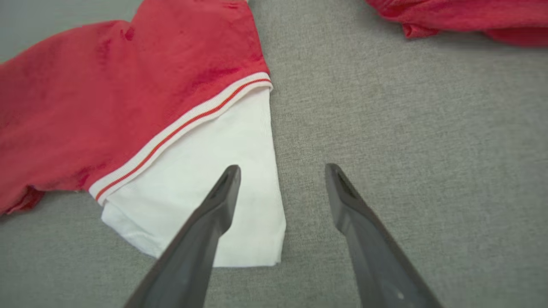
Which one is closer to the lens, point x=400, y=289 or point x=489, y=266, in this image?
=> point x=400, y=289
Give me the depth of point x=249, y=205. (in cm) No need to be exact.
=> 14
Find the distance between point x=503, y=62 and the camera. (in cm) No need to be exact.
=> 14
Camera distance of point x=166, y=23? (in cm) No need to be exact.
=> 18
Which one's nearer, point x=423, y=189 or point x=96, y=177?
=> point x=423, y=189
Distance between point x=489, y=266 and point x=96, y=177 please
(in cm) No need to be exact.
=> 26
